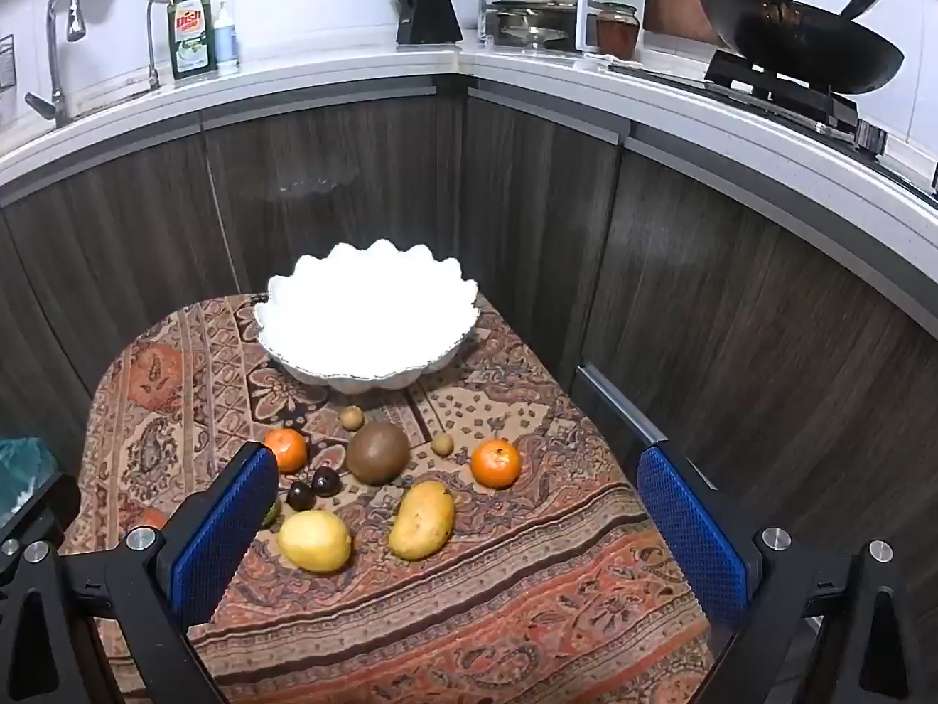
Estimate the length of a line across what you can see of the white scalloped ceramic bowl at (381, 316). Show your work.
True size ≈ 27.3 cm
Edge pixels: (259, 329), (473, 303)
Size in pixels = √((473 - 259)² + (329 - 303)²) = 216 px
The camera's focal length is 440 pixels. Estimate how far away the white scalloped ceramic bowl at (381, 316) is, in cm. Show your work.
Distance = focal length · true size / size in pixels = 440 · 27.3 / 216 = 55.6 cm
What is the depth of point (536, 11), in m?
0.968
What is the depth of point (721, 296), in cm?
37.9
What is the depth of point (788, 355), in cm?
31.9
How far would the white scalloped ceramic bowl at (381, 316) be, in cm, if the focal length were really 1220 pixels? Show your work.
Distance = focal length · true size / size in pixels = 1220 · 27.3 / 216 = 154.2 cm
